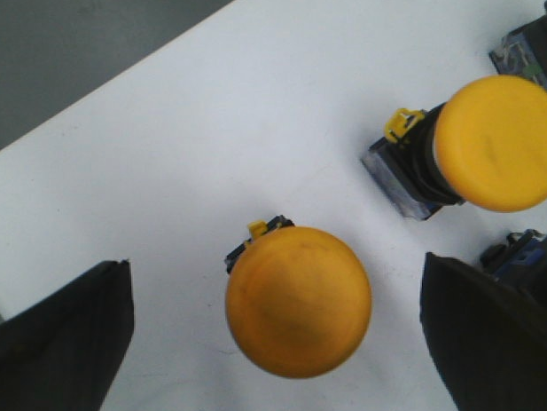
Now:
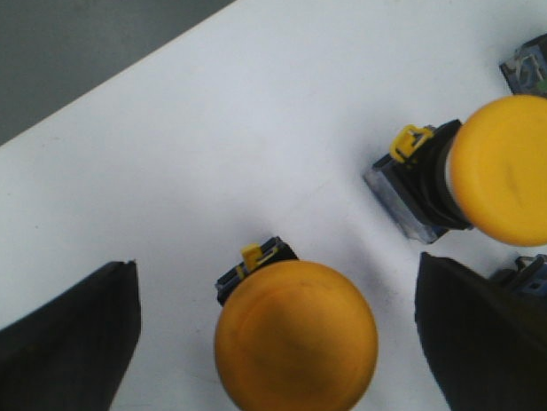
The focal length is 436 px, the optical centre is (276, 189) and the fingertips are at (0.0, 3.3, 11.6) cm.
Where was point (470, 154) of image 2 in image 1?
[453, 128]
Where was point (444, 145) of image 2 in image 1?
[433, 124]
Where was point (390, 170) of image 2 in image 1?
[385, 152]
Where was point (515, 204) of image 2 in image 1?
[495, 173]
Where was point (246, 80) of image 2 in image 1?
[248, 73]
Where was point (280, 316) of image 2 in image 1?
[284, 274]
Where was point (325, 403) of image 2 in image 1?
[326, 351]
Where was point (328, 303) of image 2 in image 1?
[326, 262]
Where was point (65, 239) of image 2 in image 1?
[78, 227]
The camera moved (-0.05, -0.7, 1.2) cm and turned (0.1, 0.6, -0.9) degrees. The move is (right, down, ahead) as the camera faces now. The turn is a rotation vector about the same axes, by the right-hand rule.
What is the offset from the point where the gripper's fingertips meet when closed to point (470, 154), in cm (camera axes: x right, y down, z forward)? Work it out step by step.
Match in image 1: (453, 128)
Lens distortion: small
Without the rotation = (453, 128) rotated by (-0.1, -0.6, 0.9) degrees = (449, 132)
Parallax in y = 132 - 154 = -22 px
Pixels from centre = 132 - 189 = -57 px
Depth = (focal length * move down - pixels from centre * move ahead) / parallax = (436 * (-0.7) - (-57) * 1.2) / (-22) = (-305.2 - (-68.4)) / (-22) = -236.8 / (-22) = 10.8 cm
Right of the camera = (x - centre x) * depth / focal length = (470 - 276) * 10.8 / 436 = 4.8 cm
Down from the camera = (y - centre y) * depth / focal length = (154 - 189) * 10.8 / 436 = -0.9 cm
From the fingertips = (right, down, depth) - fingertips = (4.8, -0.9, 10.8) - (0.0, 3.3, 11.6) = (4.8, -4.2, -0.8) cm
If I closed now, would that point be between the fingertips? no
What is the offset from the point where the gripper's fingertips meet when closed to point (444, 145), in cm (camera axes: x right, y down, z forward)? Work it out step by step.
Match in image 1: (433, 124)
Lens distortion: small
Without the rotation = (433, 124) rotated by (-0.1, -0.6, 0.9) degrees = (429, 127)
Parallax in y = 127 - 145 = -18 px
Pixels from centre = 127 - 189 = -62 px
Depth = (focal length * move down - pixels from centre * move ahead) / parallax = (436 * (-0.7) - (-62) * 1.2) / (-18) = (-305.2 - (-74.4)) / (-18) = -230.8 / (-18) = 12.8 cm
Right of the camera = (x - centre x) * depth / focal length = (444 - 276) * 12.8 / 436 = 4.9 cm
Down from the camera = (y - centre y) * depth / focal length = (145 - 189) * 12.8 / 436 = -1.3 cm
From the fingertips = (right, down, depth) - fingertips = (4.9, -1.3, 12.8) - (0.0, 3.3, 11.6) = (4.9, -4.6, 1.2) cm
If I closed now, would that point be between the fingertips? no
